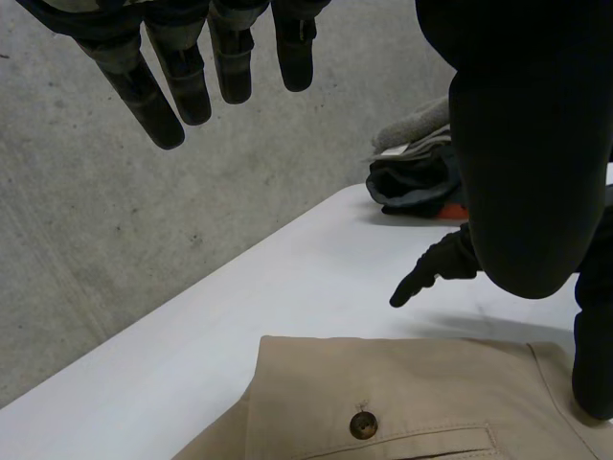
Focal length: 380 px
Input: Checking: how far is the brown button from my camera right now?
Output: 25.7 cm
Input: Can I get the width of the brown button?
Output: 1.9 cm
